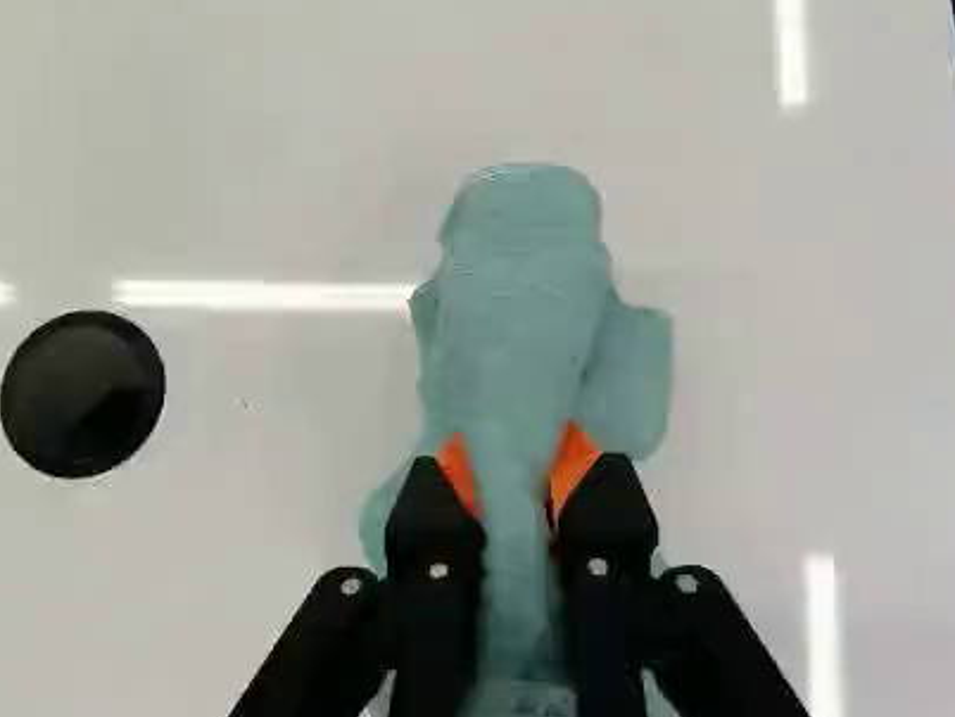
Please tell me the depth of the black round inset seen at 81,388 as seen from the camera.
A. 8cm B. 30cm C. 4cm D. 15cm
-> B. 30cm
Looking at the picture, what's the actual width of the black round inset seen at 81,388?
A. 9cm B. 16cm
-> A. 9cm
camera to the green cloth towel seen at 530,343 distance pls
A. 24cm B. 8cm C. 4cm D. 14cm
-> D. 14cm
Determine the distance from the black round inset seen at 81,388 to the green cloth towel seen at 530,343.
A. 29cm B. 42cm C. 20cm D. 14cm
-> A. 29cm
